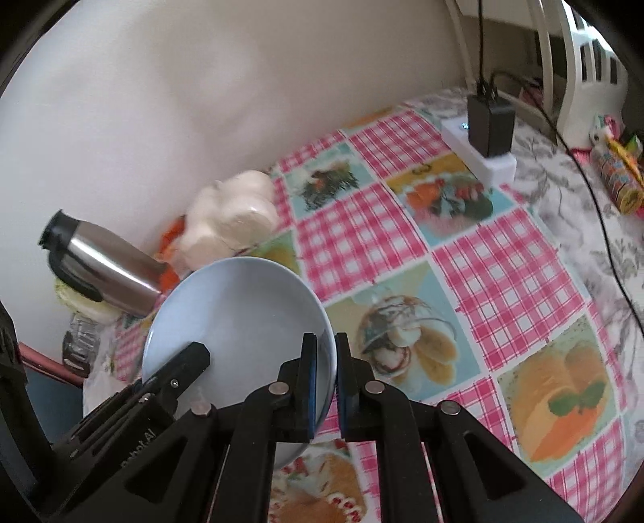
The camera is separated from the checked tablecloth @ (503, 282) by 17.3 cm.
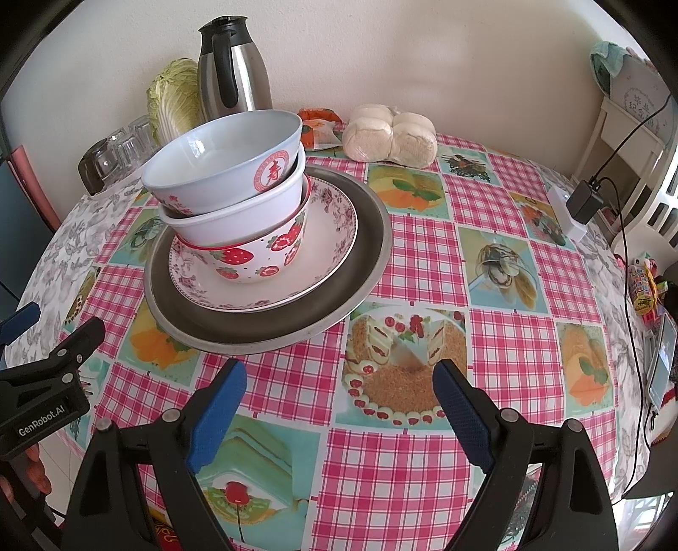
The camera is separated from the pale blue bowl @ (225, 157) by 16.9 cm.
